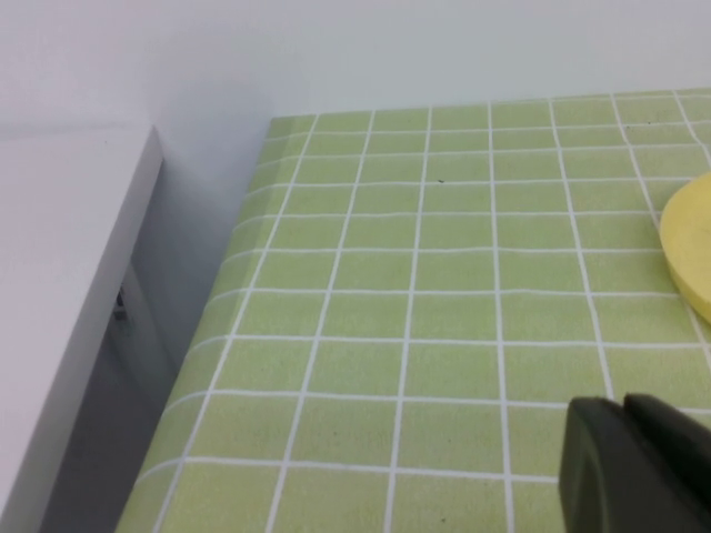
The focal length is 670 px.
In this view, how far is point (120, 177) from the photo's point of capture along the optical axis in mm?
560

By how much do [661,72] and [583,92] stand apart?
0.061m

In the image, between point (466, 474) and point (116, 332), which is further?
point (116, 332)

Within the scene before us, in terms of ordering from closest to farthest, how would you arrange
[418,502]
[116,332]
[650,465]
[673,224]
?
[650,465] → [418,502] → [673,224] → [116,332]

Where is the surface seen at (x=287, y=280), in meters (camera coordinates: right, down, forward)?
(-0.041, 0.003, 0.428)

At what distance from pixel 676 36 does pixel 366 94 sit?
0.819 feet

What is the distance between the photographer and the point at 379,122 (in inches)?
22.91

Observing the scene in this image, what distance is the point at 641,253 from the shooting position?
409mm

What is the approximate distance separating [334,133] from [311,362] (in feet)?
0.877

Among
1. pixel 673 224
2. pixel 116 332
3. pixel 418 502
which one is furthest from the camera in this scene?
pixel 116 332

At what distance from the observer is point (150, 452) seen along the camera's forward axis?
0.345 m

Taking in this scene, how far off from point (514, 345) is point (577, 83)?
0.300 m

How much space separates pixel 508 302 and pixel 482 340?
3.5cm

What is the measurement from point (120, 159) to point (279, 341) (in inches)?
11.47

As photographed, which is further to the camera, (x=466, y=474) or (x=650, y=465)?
(x=466, y=474)

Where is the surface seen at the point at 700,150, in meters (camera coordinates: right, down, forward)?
(0.253, -0.091, 0.490)

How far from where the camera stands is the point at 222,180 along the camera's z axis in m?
0.654

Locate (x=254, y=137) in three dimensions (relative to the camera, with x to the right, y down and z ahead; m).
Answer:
(-0.089, -0.128, 0.619)

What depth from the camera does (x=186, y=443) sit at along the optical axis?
1.100ft

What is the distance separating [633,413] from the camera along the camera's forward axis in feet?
0.334

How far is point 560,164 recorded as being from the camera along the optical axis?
497 mm

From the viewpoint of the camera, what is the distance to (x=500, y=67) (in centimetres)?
55.8

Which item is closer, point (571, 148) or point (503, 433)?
point (503, 433)
